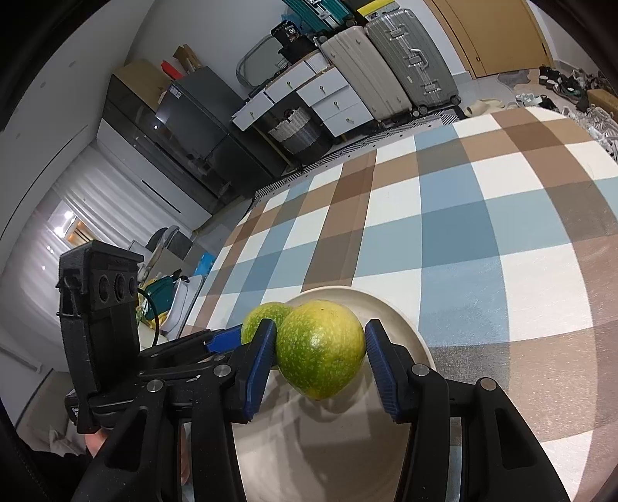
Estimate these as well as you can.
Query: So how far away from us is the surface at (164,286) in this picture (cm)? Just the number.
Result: 78.4
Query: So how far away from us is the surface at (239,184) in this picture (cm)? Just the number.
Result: 240.8
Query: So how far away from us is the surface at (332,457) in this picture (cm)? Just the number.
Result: 12.7
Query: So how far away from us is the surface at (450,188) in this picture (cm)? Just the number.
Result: 20.7
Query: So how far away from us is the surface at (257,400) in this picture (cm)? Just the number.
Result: 7.6
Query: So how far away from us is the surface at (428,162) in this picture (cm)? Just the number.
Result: 25.0
